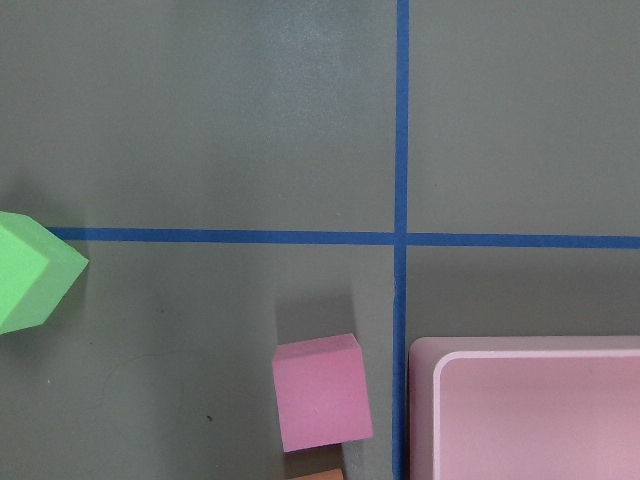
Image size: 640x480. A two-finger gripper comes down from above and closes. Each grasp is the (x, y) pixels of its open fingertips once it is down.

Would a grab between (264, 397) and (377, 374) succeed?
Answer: Yes

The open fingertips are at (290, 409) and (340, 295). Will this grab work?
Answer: No

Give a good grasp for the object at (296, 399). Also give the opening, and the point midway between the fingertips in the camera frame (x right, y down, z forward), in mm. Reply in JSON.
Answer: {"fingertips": [[264, 394], [377, 377]], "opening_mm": 80, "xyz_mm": [1, 103, 321]}

